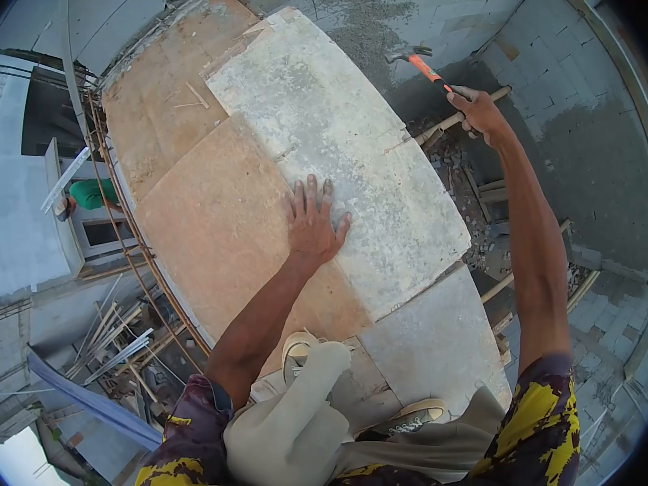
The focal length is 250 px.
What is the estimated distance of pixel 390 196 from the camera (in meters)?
0.486

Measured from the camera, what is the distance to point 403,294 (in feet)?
1.678

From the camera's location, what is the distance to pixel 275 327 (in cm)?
35.5

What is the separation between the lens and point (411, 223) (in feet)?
1.614

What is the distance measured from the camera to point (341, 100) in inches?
18.12

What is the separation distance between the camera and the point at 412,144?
473 mm

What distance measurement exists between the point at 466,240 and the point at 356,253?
25.4 centimetres

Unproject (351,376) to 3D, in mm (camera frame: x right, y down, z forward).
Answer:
(71, 322, 539)

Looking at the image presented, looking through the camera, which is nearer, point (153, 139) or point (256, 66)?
point (256, 66)

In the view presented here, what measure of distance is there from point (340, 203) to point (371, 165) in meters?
0.100

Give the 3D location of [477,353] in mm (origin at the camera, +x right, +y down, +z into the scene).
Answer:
(405, 284, 515)

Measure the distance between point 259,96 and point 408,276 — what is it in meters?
0.500

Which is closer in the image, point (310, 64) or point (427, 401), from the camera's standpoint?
point (310, 64)

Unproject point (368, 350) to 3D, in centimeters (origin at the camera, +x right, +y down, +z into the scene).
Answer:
(10.4, 24.4, 52.7)

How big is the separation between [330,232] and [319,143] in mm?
184

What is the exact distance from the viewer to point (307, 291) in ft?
1.699

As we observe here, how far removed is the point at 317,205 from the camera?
471 millimetres

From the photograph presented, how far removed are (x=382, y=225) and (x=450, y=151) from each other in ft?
15.717

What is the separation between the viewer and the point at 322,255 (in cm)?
45.8

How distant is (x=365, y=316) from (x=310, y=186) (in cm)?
29.2
